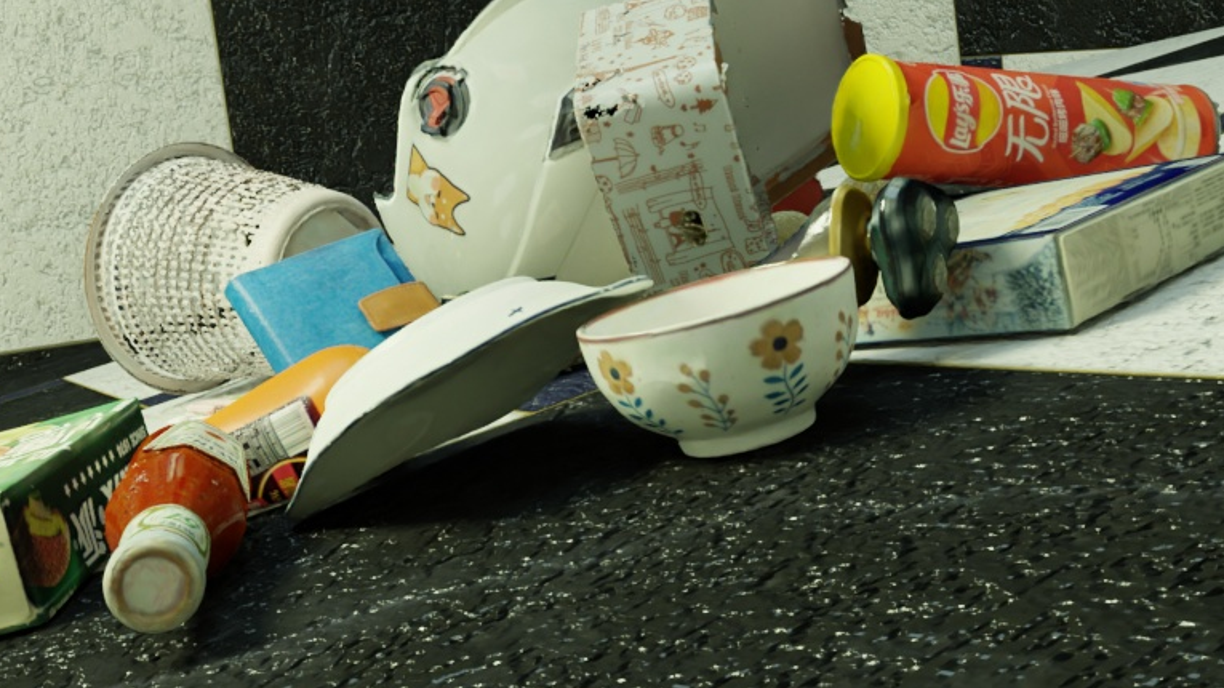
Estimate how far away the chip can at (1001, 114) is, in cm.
84.8
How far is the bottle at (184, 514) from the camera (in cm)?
60.1
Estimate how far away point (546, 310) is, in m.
0.861
